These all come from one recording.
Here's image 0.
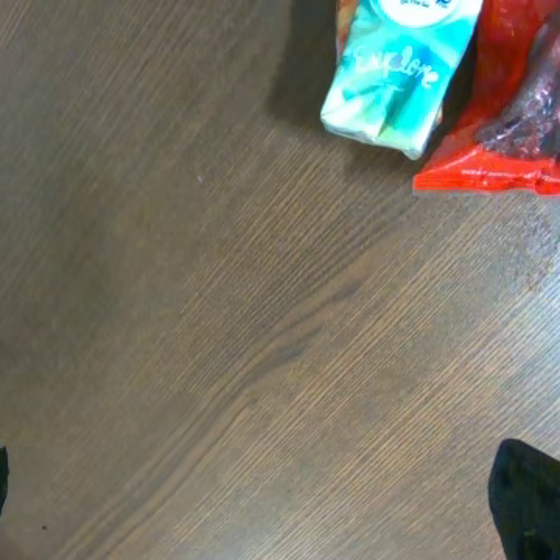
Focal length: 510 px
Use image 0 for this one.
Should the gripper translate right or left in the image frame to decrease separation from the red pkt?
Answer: right
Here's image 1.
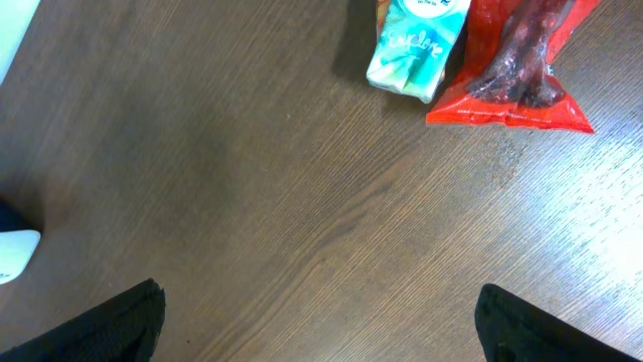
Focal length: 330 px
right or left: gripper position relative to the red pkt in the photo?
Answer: left
